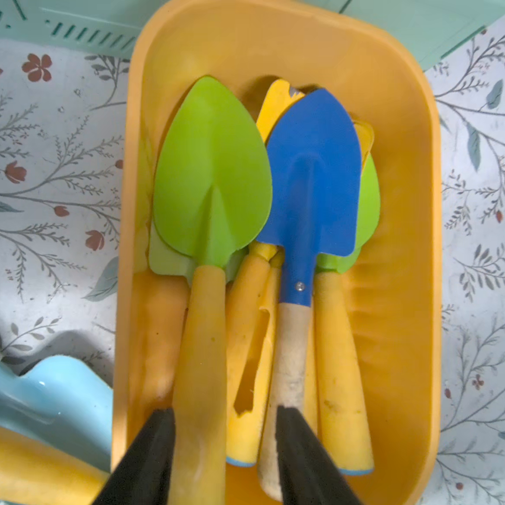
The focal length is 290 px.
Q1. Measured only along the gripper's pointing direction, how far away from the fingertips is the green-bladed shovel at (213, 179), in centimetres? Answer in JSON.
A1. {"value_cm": 10.1}

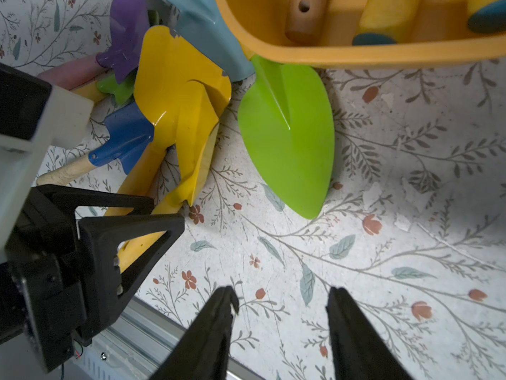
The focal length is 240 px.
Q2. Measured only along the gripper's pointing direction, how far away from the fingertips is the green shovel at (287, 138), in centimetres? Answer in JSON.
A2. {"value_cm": 10.6}

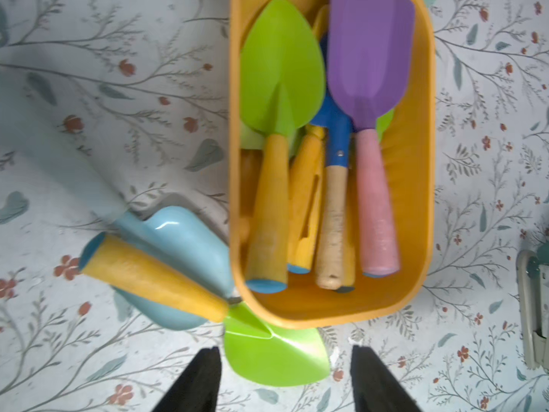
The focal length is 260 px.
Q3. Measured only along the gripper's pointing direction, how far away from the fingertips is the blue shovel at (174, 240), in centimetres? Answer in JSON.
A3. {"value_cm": 10.4}

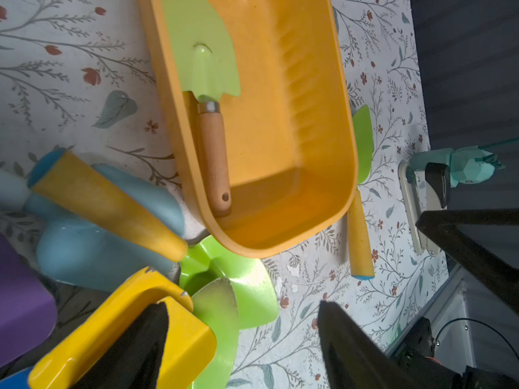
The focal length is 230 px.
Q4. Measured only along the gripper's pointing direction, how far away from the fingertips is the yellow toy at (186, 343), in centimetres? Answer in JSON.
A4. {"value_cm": 3.6}

